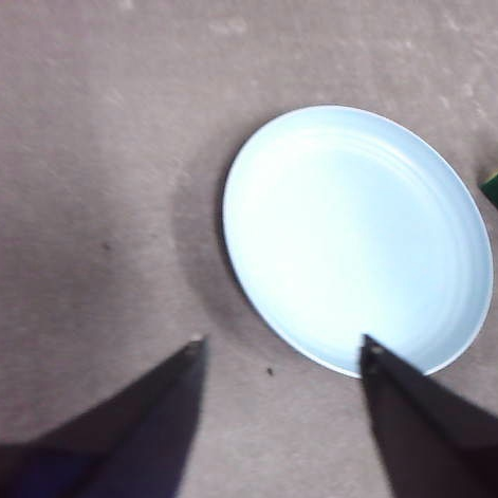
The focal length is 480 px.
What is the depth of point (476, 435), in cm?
8.0
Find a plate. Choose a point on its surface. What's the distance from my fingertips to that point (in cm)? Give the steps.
Where the fingertips would meet: at (283, 351), depth ≈ 13.3 cm
Plate: at (356, 235), depth ≈ 34.9 cm
Ahead = object depth − fingertip depth = 34.9 − 13.3 = 21.6 cm
Right of the fingertips ≈ 5.3 cm
Down from the fingertips ≈ -4.1 cm
Total distance = √(ahead² + right² + down²) = √(21.6² + 5.3² + (-4.1)²) = 22.6 cm
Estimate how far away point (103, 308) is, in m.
0.27
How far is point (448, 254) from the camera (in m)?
0.36
